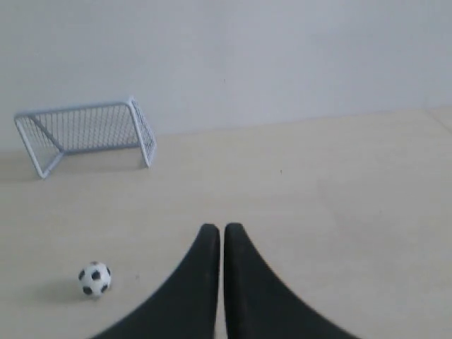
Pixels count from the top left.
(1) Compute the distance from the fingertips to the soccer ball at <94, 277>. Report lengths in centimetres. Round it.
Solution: about 32 centimetres
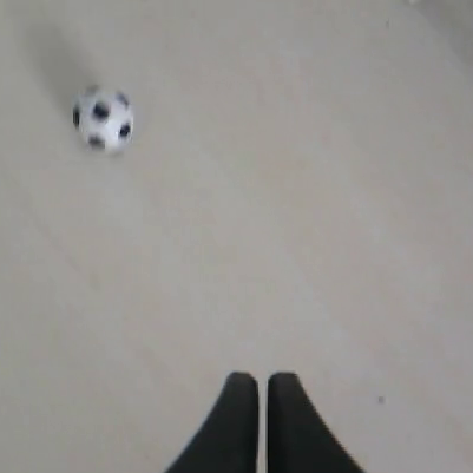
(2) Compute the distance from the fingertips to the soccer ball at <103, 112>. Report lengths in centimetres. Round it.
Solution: about 31 centimetres
